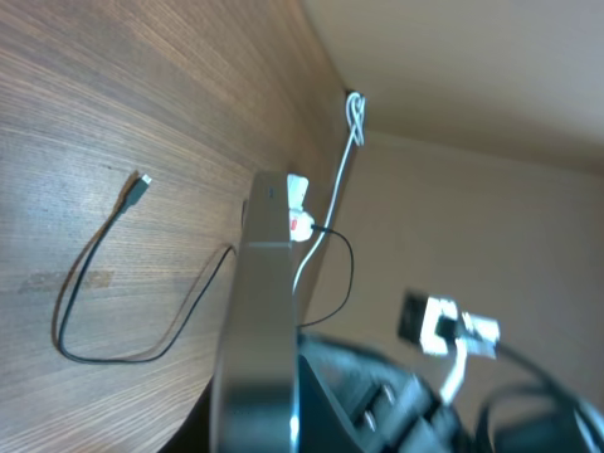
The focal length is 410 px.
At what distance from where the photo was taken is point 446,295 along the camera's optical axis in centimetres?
98.0

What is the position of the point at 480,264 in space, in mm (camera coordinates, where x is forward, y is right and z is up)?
(963, 405, -88)

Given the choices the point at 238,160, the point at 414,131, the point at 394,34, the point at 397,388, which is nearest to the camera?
the point at 397,388

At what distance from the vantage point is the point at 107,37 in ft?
0.933

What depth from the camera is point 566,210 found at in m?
0.926

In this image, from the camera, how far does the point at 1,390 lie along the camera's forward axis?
0.281 meters

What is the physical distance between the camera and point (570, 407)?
26.9 cm

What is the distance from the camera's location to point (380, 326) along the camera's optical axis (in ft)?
3.344

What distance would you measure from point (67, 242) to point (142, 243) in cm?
8.7

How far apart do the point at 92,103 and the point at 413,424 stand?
0.315m

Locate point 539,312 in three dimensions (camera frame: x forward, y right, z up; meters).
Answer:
(0.918, 0.511, -0.187)

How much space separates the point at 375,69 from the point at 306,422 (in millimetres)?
728

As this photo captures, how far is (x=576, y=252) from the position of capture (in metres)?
0.912

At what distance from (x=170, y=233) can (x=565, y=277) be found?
33.94 inches

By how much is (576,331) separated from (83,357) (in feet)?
3.111

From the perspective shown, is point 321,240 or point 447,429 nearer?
point 447,429

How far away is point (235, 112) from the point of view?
1.558ft

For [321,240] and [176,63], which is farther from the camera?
[321,240]

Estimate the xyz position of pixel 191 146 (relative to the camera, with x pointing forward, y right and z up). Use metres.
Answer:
(0.415, -0.115, 0.083)

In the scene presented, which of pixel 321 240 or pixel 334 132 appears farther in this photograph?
pixel 321 240

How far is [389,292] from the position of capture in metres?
1.020

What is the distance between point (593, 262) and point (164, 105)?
93.4 centimetres

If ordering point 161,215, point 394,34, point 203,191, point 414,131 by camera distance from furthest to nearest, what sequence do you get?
point 414,131, point 394,34, point 203,191, point 161,215

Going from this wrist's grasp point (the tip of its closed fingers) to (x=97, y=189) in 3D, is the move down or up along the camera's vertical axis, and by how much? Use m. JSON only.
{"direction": "up", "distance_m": 0.064}

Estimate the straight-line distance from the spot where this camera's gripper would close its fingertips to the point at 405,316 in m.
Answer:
0.261

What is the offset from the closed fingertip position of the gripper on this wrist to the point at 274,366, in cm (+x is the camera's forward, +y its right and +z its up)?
(-3.4, 0.4, 1.3)

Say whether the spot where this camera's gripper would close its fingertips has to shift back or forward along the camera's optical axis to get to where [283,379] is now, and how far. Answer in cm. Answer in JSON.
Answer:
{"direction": "back", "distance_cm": 3.6}
